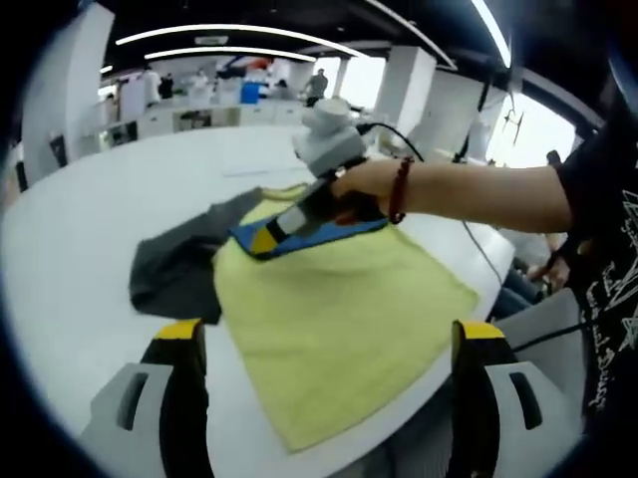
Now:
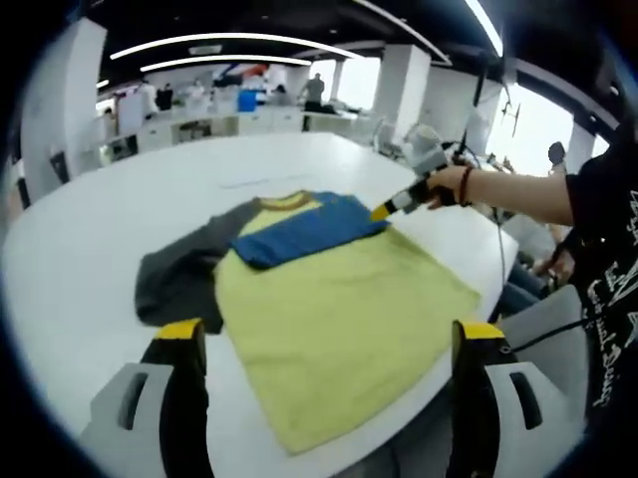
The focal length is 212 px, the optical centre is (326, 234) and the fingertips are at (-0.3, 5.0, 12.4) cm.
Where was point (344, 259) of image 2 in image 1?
[344, 253]
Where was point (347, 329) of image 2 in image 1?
[347, 323]
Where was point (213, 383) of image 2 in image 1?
[212, 379]
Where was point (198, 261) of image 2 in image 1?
[198, 248]
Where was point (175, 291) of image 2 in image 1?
[173, 277]
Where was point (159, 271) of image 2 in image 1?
[157, 257]
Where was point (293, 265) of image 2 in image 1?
[294, 256]
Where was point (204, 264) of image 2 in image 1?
[204, 251]
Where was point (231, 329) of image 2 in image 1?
[230, 318]
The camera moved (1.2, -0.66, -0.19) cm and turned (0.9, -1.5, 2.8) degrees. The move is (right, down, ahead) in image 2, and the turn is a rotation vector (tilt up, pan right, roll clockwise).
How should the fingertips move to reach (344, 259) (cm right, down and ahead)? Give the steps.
In image 1: (344, 253)
Lens distortion: small
With the camera's turn undone = (344, 253) rotated by (-0.9, 1.5, -2.8) degrees = (351, 255)
Shift in x = 351 - 344 = 7 px, too small to triangulate
Depth ≈ 34.4 cm
Right of the camera = (x - centre x) * depth / focal length = (344 - 326) * 34.4 / 212 = 2.9 cm
Down from the camera = (y - centre y) * depth / focal length = (259 - 234) * 34.4 / 212 = 4.1 cm
Offset = (right, down, depth) - fingertips = (2.9, 4.1, 34.4) - (-0.3, 5.0, 12.4) = (3.2, -0.9, 22.0) cm
Between the fingers? no
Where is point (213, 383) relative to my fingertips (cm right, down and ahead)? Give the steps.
In image 1: (212, 379)
Lens distortion: too large to triangulate
Depth ≈ 15.6 cm
Right of the camera ≈ -11.8 cm
Down from the camera ≈ 15.7 cm
Offset = (right, down, depth) - fingertips = (-11.8, 15.7, 15.6) - (-0.3, 5.0, 12.4) = (-11.5, 10.7, 3.2) cm
Between the fingers? no
